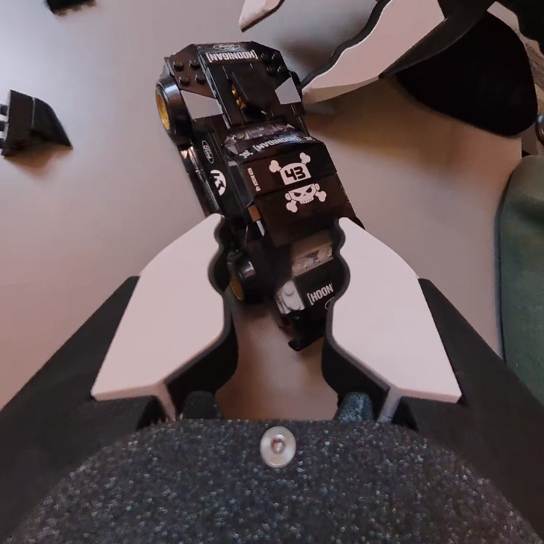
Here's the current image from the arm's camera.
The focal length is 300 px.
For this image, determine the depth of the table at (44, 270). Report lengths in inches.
5.4 inches or so.
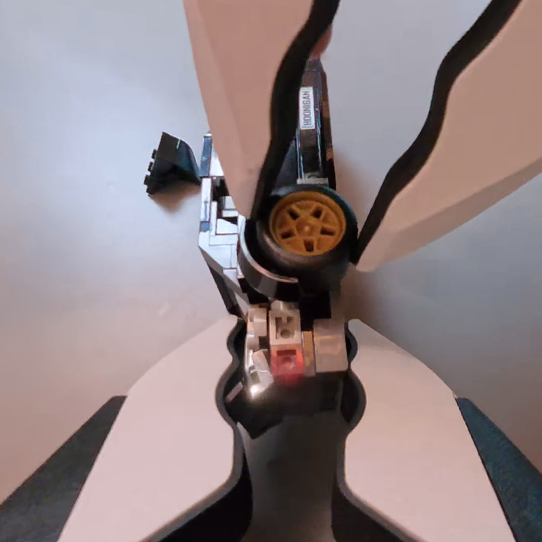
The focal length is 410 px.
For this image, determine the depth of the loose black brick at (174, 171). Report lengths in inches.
8.2 inches or so.
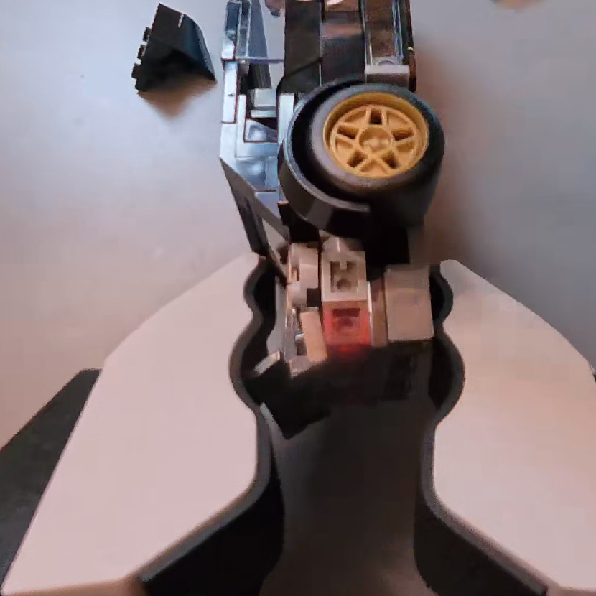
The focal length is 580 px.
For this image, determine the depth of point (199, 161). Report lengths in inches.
7.6 inches or so.
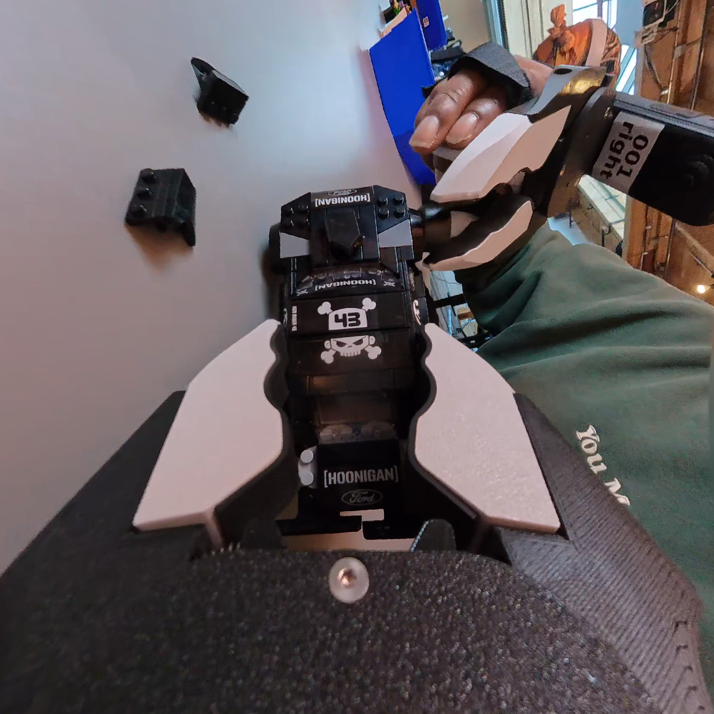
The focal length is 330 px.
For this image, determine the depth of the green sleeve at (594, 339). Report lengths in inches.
14.2 inches or so.
